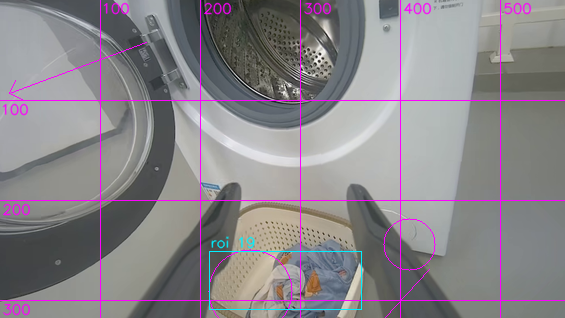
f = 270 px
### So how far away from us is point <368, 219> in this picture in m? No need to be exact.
Somewhere near 0.08 m.

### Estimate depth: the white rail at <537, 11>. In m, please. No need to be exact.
Looks like 0.91 m.

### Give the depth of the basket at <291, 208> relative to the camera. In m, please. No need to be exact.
I'd estimate 0.57 m.

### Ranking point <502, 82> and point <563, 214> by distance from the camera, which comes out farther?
point <502, 82>

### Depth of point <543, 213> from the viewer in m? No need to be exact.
Roughly 0.55 m from the viewpoint.

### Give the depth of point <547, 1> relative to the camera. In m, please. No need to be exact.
0.89 m.

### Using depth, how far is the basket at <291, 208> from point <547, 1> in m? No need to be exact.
About 1.17 m, straight-line.

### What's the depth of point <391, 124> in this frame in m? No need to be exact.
Roughly 0.39 m from the viewpoint.

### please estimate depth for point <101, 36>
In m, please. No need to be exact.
The camera is 0.43 m from point <101, 36>.

